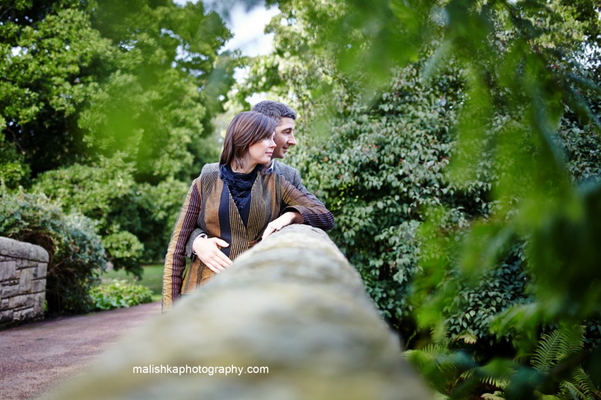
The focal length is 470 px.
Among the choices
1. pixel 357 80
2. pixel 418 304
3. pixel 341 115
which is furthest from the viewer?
pixel 341 115

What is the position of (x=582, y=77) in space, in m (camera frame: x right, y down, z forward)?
(0.89, -0.39, 1.49)

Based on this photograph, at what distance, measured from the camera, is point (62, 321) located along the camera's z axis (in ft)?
31.4

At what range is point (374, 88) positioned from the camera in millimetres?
1617

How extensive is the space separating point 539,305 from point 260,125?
1.97 m

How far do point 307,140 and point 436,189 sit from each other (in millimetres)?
2274

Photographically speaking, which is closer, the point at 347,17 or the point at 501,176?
the point at 347,17

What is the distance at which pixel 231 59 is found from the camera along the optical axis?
1511mm

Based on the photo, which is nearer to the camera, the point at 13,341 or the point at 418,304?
the point at 418,304

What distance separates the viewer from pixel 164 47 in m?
1.64

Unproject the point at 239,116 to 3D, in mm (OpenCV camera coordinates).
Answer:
(-378, -516, 2896)

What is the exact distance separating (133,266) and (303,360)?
17.1 metres

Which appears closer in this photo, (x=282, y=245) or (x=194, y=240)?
(x=282, y=245)

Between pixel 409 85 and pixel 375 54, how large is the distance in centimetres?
662

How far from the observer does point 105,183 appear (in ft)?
50.4

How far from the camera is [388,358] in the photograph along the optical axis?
0.60 m

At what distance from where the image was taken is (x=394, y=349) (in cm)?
64

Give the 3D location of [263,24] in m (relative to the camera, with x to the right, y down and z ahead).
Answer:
(-0.12, -0.56, 1.50)

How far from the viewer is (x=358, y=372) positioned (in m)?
0.54

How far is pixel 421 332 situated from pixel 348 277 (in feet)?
21.3

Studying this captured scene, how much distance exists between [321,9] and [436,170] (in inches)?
238

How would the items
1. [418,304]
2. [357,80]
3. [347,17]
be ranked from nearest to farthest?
[347,17], [357,80], [418,304]

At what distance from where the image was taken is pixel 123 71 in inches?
71.0
